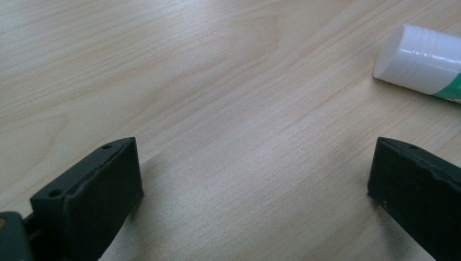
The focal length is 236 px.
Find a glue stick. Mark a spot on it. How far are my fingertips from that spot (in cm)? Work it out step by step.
Where the fingertips would meet: at (251, 143), depth ≈ 11.2 cm
Glue stick: at (422, 62), depth ≈ 10.1 cm
Ahead = object depth − fingertip depth = 10.1 − 11.2 = -1.1 cm
Right of the fingertips ≈ 7.3 cm
Down from the fingertips ≈ -3.6 cm
Total distance = √(ahead² + right² + down²) = √((-1.1)² + 7.3² + (-3.6)²) = 8.2 cm
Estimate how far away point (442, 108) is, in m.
0.114
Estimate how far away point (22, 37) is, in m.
0.133
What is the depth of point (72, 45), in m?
0.130
